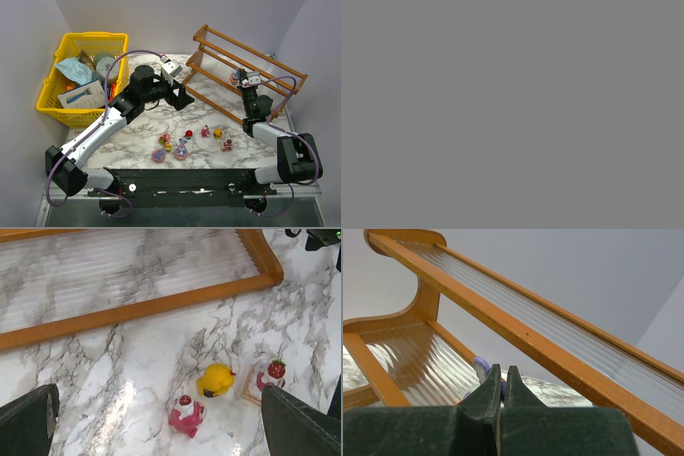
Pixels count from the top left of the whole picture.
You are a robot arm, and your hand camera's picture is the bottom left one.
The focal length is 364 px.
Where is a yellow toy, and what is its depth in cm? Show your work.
Pixel: (216, 382)
Opposite edges: (203, 373), (227, 390)
Apparent span = sqrt((227 - 203)^2 + (390 - 373)^2) = 29 px
Actual span: about 3.6 cm
Depth = focal length * actual span / apparent span = 364 * 3.6 / 29 = 45.2 cm
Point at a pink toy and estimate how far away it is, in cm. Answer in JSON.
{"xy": [187, 413], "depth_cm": 40.4}
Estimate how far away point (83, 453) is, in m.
0.417
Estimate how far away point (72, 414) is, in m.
0.434
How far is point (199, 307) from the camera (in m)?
0.541
